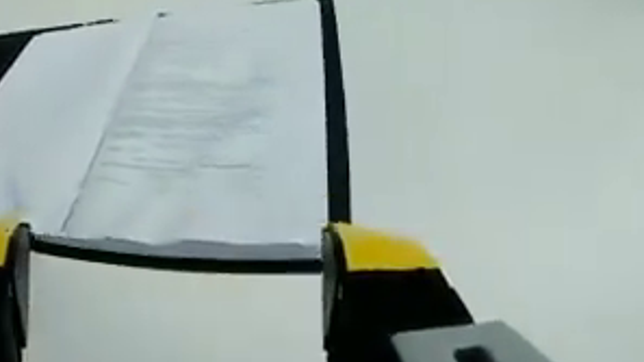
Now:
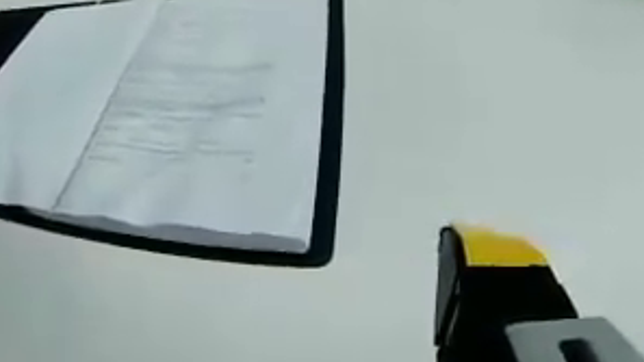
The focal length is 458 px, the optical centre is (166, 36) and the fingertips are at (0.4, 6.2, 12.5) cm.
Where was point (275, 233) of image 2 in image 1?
[295, 242]
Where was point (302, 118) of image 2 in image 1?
[307, 129]
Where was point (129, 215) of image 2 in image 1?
[140, 234]
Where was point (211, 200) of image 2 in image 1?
[224, 215]
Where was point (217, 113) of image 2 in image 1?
[222, 129]
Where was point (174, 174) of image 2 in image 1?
[184, 191]
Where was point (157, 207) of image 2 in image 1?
[169, 224]
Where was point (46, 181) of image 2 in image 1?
[50, 205]
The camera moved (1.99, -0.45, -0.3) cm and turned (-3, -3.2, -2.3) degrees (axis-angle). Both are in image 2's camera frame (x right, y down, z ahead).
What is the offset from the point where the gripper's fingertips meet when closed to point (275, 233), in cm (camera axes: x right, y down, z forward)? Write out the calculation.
In image 1: (295, 242)
Lens distortion: large, but it mostly cancels out here
Corrected for the turn = (295, 242) rotated by (3, 3.2, 2.3) degrees = (312, 222)
Disparity in x = 312 - 275 = 37 px
Pixels from centre = 312 - 166 = 146 px
Depth = (focal length * move right - pixels from centre * move ahead) / disparity = (458 * 1.99 - 146 * (-0.3)) / 37 = (911.42 - (-43.8)) / 37 = 955.22 / 37 = 25.8 cm
Right of the camera: about 6.7 cm
Down from the camera: about 12.1 cm
Offset = (right, down, depth) - fingertips = (6.7, 12.1, 25.8) - (0.4, 6.2, 12.5) = (6.3, 5.9, 13.3) cm
Between the fingers? no
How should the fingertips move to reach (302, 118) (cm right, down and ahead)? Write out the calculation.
In image 1: (307, 129)
Lens distortion: small
Corrected for the turn = (307, 129) rotated by (3, 3.2, 2.3) degrees = (331, 112)
Disparity in x = 331 - 302 = 29 px
Pixels from centre = 331 - 166 = 165 px
Depth = (focal length * move right - pixels from centre * move ahead) / disparity = (458 * 1.99 - 165 * (-0.3)) / 29 = (911.42 - (-49.5)) / 29 = 960.92 / 29 = 33.1 cm
Right of the camera: about 10.3 cm
Down from the camera: about 6.2 cm
Offset = (right, down, depth) - fingertips = (10.3, 6.2, 33.1) - (0.4, 6.2, 12.5) = (9.9, 0.0, 20.6) cm
Between the fingers? no
